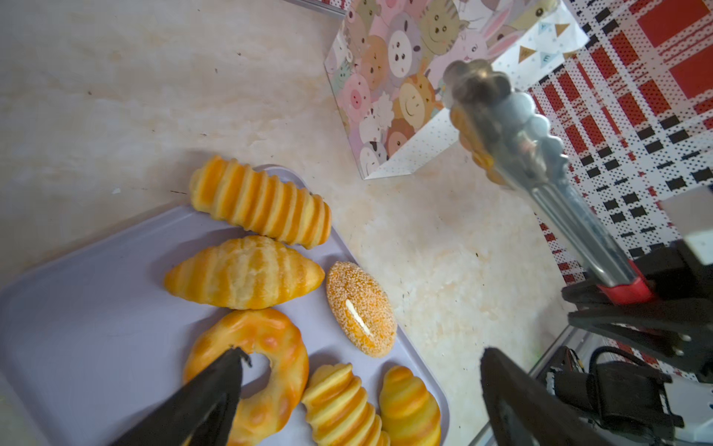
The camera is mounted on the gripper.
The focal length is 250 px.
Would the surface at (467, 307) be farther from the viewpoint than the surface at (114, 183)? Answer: yes
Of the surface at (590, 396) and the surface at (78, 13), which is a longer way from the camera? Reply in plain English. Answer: Of the pair the surface at (590, 396) and the surface at (78, 13), the one farther out is the surface at (590, 396).
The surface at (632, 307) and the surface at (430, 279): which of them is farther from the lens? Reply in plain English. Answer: Comparing the surface at (632, 307) with the surface at (430, 279), the object at greater depth is the surface at (430, 279).
